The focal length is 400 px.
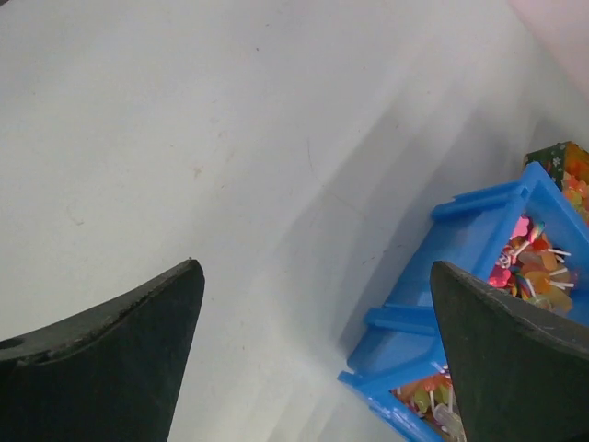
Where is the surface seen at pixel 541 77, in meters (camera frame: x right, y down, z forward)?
(0.347, -0.201, 0.530)

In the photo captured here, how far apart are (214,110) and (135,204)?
0.102m

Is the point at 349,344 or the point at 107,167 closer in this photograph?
the point at 107,167

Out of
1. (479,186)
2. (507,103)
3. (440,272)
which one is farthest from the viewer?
(507,103)

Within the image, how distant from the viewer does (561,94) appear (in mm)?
546

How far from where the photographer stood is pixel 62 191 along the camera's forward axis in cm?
28.7

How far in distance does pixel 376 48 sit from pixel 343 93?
7.4 centimetres

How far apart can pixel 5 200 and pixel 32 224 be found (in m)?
0.022

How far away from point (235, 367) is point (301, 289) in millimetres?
84

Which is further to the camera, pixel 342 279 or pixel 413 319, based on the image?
pixel 342 279

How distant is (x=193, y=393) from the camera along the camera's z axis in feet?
0.990

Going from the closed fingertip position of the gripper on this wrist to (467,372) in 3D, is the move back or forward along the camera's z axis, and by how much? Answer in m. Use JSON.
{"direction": "back", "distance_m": 0.040}

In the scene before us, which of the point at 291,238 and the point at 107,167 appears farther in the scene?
the point at 291,238

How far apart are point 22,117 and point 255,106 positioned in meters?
0.171

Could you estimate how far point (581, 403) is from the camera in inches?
2.39

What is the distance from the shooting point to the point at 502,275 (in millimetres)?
343

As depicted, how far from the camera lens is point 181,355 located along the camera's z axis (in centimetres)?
13.0

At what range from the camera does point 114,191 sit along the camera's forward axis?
0.300 metres

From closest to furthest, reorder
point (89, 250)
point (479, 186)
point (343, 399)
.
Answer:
point (89, 250), point (343, 399), point (479, 186)

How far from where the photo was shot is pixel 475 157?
17.96 inches

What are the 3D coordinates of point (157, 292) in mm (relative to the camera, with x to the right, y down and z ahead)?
(-38, 20, 112)

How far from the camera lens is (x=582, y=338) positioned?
0.236 ft

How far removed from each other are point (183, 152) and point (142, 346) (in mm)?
243

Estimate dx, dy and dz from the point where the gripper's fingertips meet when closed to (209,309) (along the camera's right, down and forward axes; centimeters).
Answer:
(-7.3, 5.2, 16.6)

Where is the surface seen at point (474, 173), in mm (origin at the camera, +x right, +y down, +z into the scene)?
(212, -56, 452)

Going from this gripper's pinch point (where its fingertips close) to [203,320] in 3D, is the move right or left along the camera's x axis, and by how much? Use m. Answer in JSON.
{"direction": "left", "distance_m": 0.077}

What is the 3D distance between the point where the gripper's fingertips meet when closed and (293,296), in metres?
0.200
